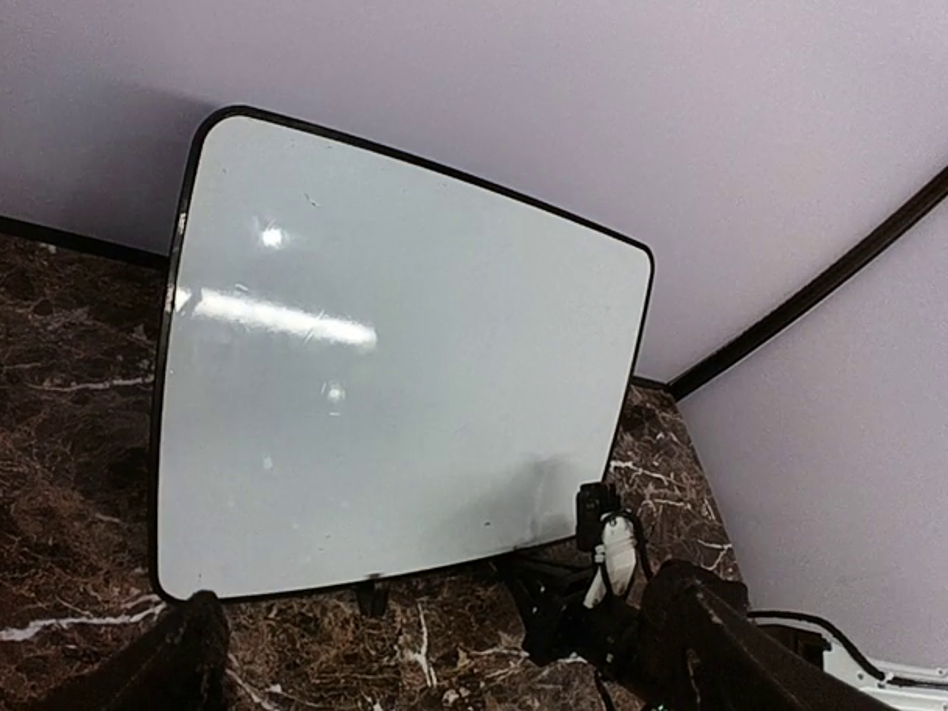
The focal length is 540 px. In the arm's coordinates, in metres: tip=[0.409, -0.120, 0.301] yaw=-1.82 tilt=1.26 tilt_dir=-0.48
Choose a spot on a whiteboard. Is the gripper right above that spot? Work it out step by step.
Whiteboard: pixel (403, 340)
Going straight down, the gripper lands at: (182, 686)
Gap right in the image ≈ 0.064 m
Gap up in the image ≈ 0.215 m
Image right, in the arm's axes = (cos(yaw), sin(yaw)) = (cos(-1.82), sin(-1.82)) = (-0.247, -0.969)
Image up, in the arm's axes = (-sin(yaw), cos(yaw)) = (0.969, -0.247)
Move = gap right × image right + gap up × image up = 0.064 × (-0.247, -0.969) + 0.215 × (0.969, -0.247) = (0.193, -0.115) m
Goal = tip + move = (0.409, -0.120) + (0.193, -0.115) = (0.602, -0.235) m
Distance to move = √(0.193² + (-0.115)²) = 0.225 m
Lined up (within 0.02 m)? 0.225 ≥ 0.02, so no
